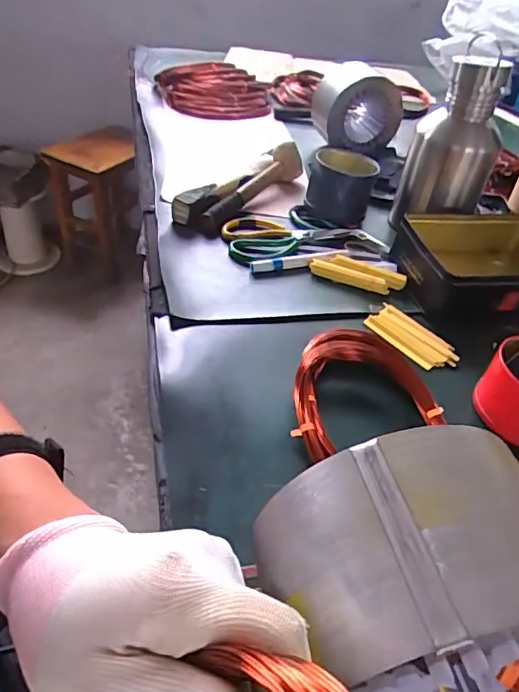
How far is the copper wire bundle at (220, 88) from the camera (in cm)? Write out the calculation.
Edge pixels: (155, 91), (267, 91)
Real size across the view ~ 25.0 cm
Size in the image = 267 - 155 = 112 px
Focal length ~ 520 px
Depth = focal length * real size / size in the image = 520 * 25.0 / 112 = 116.1 cm
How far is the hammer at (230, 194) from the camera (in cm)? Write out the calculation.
Edge pixels: (174, 224), (301, 161)
Real size across the view ~ 22.3 cm
Size in the image = sqrt((301 - 174)**2 + (224 - 161)**2) = 142 px
Depth = focal length * real size / size in the image = 520 * 22.3 / 142 = 81.7 cm
